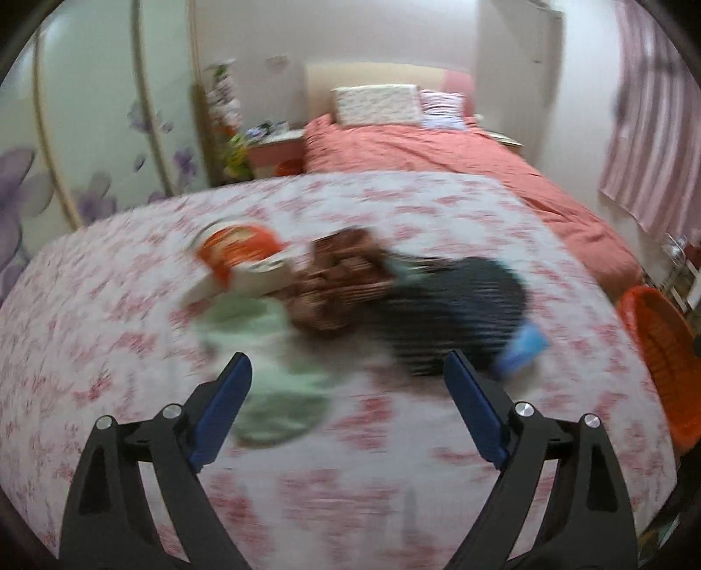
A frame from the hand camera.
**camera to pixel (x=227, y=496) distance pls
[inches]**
Roughly 4.2 in.

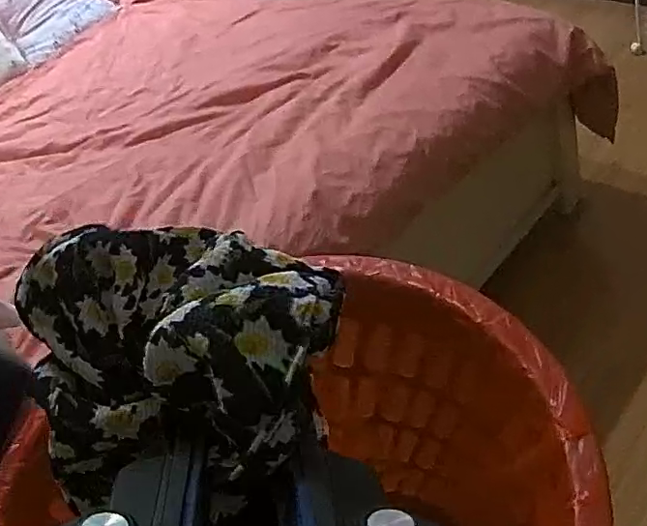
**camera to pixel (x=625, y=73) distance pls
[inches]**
Roughly 61.6 in.

